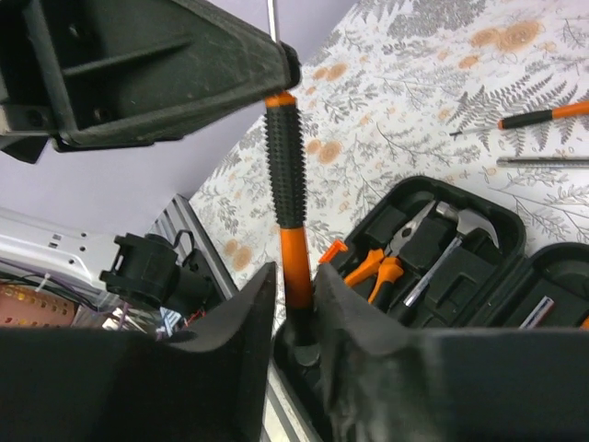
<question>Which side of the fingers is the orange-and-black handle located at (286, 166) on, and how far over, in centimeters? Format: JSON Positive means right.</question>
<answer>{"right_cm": -0.3}</answer>
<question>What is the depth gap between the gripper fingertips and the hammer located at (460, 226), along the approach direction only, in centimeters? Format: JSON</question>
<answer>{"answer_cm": 12.8}</answer>
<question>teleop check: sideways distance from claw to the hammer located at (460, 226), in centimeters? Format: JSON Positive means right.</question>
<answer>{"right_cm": 14.8}</answer>
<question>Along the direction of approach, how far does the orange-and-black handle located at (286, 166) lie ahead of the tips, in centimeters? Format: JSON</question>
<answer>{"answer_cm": 1.2}</answer>
